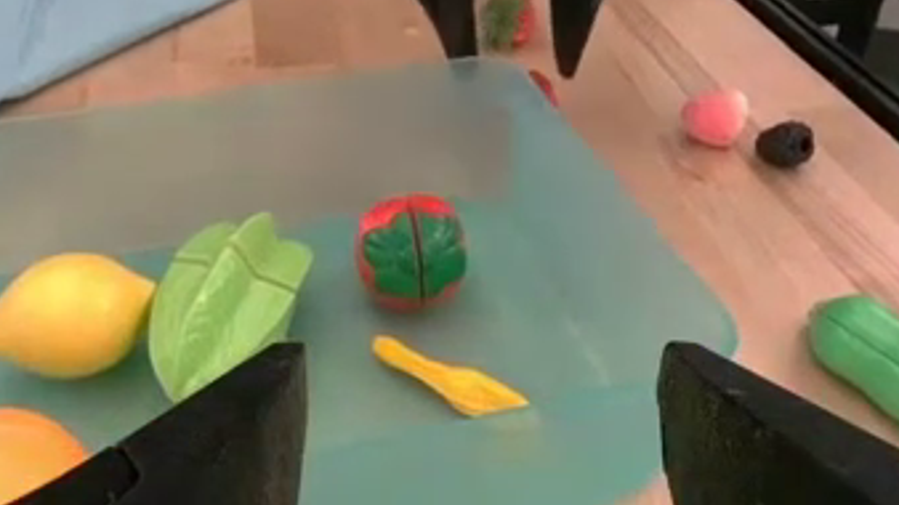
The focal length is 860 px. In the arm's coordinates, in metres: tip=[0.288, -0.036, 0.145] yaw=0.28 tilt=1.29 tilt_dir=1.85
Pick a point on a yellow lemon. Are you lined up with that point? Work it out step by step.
Yellow lemon: at (62, 325)
Where the gripper would land if it went straight down: below the image
Offset right in the image ≈ -0.126 m
Offset up in the image ≈ 0.137 m
Image right, in the arm's axes = (cos(yaw), sin(yaw)) = (cos(0.28), sin(0.28)) = (0.961, 0.276)
Image up, in the arm's axes = (-sin(yaw), cos(yaw)) = (-0.276, 0.961)
Move = offset right × image right + offset up × image up = -0.126 × (0.961, 0.276) + 0.137 × (-0.276, 0.961) = (-0.159, 0.097) m
Target = tip + move = (0.288, -0.036) + (-0.159, 0.097) = (0.129, 0.061) m
Distance to move = √((-0.159)² + 0.097²) = 0.186 m
Lined up (within 0.02 m)? 0.186 ≥ 0.02, so no
